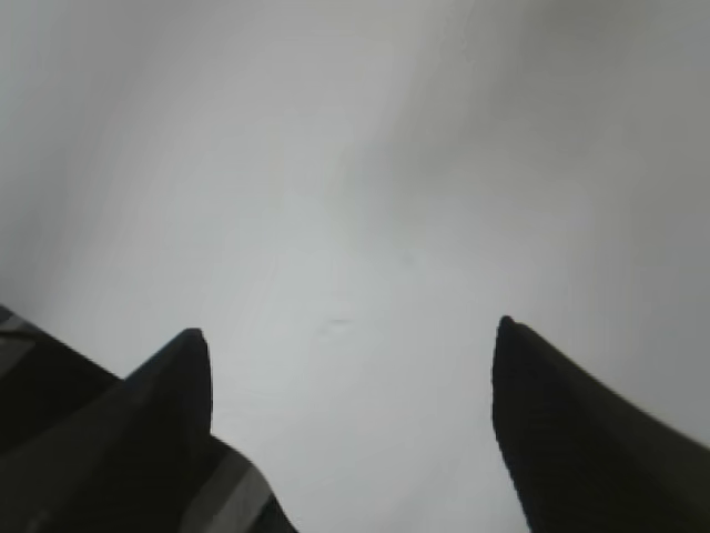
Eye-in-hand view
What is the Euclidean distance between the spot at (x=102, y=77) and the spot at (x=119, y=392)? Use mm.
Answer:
Approx. 238 mm.
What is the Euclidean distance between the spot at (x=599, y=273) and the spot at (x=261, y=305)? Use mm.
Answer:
Approx. 172 mm.
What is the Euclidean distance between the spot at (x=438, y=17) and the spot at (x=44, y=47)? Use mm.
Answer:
Approx. 200 mm.
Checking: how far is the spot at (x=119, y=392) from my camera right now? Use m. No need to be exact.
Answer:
Approx. 0.09 m.
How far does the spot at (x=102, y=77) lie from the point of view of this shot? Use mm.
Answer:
Approx. 281 mm.
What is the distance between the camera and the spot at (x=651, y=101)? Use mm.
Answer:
Approx. 252 mm.
